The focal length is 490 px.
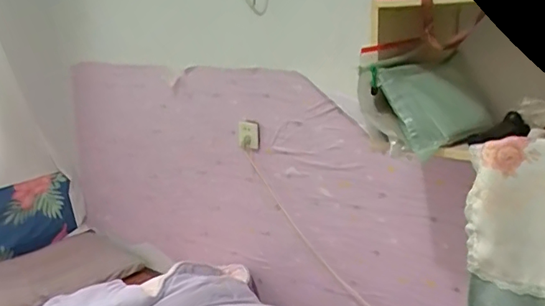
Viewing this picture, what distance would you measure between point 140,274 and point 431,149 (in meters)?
1.549

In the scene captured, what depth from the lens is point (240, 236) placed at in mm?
1838

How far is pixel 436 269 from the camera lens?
4.453 feet

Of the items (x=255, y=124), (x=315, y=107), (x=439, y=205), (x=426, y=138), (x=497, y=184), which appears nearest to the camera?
(x=497, y=184)

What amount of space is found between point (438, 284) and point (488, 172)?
585 millimetres

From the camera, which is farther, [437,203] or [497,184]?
[437,203]

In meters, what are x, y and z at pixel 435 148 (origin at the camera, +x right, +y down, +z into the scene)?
(0.325, -0.008, 0.972)

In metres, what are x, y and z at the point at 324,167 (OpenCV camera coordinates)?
(0.158, 0.045, 1.489)

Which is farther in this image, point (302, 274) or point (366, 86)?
point (302, 274)

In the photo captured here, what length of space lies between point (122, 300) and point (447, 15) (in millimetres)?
1097

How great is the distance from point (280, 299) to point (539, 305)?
102.4 centimetres

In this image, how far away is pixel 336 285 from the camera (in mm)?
1592

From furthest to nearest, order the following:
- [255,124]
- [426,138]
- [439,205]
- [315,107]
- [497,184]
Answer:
[255,124], [315,107], [439,205], [426,138], [497,184]

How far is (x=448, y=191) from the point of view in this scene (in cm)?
127.3

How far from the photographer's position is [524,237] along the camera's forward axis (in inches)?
33.60

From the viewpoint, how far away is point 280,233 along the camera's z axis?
5.489 ft

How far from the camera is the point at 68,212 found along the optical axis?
2427 mm

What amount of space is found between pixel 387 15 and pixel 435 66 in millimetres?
173

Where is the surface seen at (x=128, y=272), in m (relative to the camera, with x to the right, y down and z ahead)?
(-0.631, 0.522, 2.142)

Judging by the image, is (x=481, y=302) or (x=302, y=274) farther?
(x=302, y=274)

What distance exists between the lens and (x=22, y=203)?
89.85 inches

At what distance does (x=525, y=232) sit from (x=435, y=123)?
0.937 ft

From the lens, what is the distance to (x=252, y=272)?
182.0 centimetres
